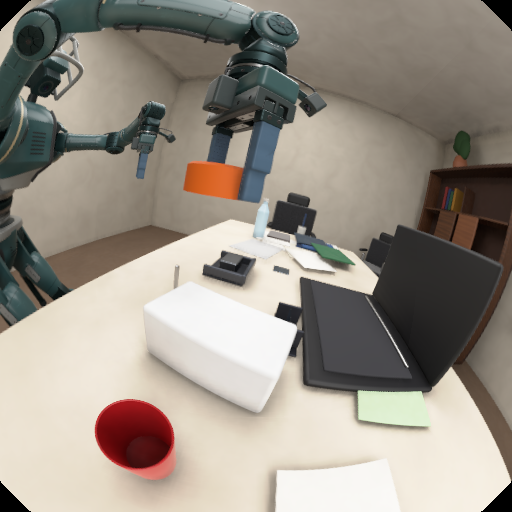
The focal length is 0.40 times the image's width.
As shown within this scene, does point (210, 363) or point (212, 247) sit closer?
point (210, 363)

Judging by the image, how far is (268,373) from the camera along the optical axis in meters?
0.204

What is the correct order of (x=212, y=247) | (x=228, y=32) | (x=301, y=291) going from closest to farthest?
(x=228, y=32), (x=301, y=291), (x=212, y=247)

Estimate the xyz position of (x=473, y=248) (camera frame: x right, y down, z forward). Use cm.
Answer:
(269.4, -9.3, 151.4)

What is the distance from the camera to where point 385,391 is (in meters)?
0.273

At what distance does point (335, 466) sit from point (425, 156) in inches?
164.53

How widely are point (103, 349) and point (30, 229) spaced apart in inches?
94.95

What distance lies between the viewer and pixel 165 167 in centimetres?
330.1

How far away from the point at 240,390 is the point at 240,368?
4.4 cm

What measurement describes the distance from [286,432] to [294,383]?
99mm

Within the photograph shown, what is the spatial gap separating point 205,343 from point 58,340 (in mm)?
288

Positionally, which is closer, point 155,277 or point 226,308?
point 226,308

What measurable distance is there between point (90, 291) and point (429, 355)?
799mm

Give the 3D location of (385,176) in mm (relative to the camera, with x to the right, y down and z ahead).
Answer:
(2111, -1296, 2716)

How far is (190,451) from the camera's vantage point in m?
0.156

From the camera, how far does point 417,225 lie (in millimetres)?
2807

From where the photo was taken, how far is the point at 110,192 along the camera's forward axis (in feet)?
7.816

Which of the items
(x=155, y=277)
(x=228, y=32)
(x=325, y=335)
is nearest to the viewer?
(x=228, y=32)

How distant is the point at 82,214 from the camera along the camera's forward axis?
197.9 cm

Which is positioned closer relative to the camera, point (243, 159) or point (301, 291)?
point (301, 291)

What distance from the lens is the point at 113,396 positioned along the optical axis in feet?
0.614

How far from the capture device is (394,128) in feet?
7.965

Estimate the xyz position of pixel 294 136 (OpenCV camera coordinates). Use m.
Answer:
(0.605, -1.878, 2.817)
